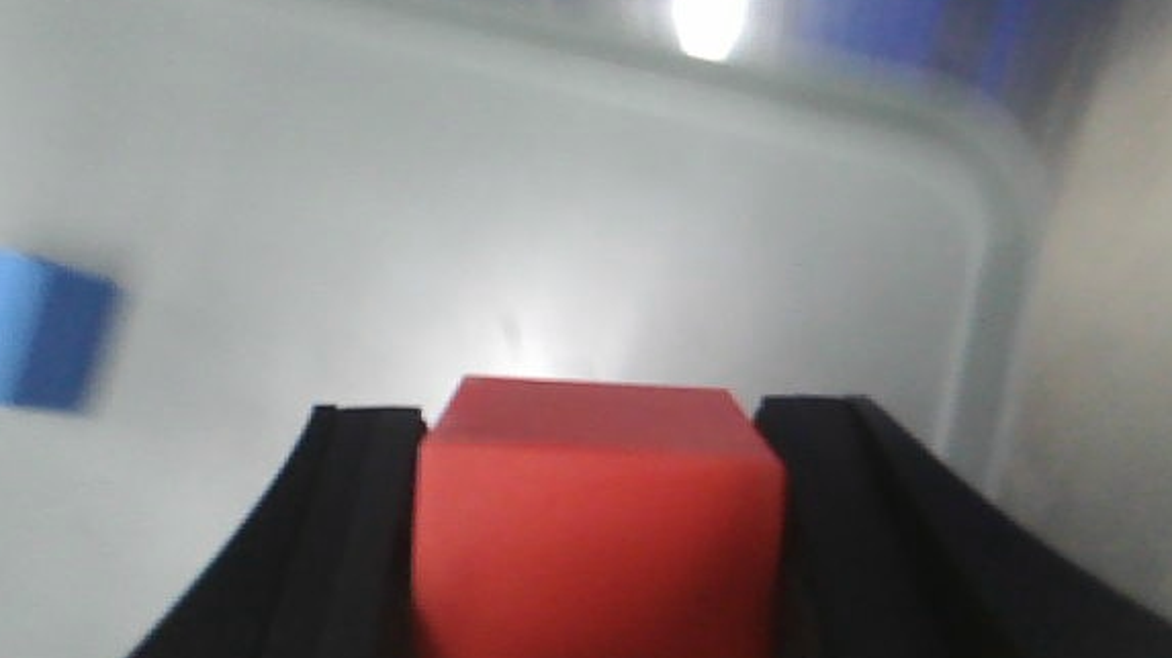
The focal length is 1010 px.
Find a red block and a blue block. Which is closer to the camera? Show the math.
Red block: pixel (596, 552), depth ≈ 9.1 cm
Blue block: pixel (23, 321), depth ≈ 23.0 cm
Compare the depths: 9.1 < 23.0
Answer: red block
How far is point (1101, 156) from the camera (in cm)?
24.3
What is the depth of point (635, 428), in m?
0.101
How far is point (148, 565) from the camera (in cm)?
25.0
